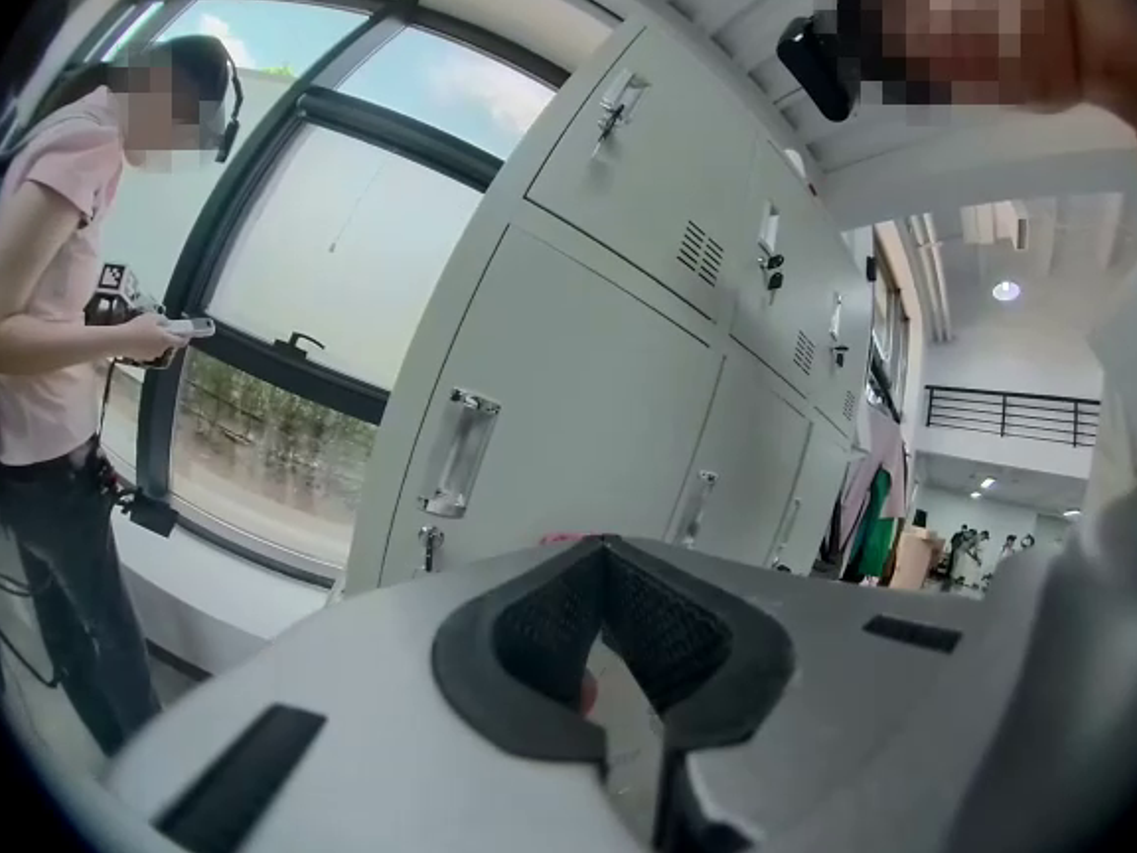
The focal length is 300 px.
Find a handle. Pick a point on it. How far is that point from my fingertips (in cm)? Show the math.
Where the fingertips would meet: pixel (612, 533), depth ≈ 11.0 cm
Handle: pixel (468, 417), depth ≈ 22.9 cm
Forward = object depth - fingertip depth = 22.9 - 11.0 = 11.9 cm
Right of the fingertips ≈ -10.7 cm
Down from the fingertips ≈ -3.6 cm
Total distance = √(forward² + right² + down²) = √(11.9² + (-10.7)² + (-3.6)²) = 16.4 cm
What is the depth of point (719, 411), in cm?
36.4
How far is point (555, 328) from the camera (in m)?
0.257
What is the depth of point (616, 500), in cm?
30.1
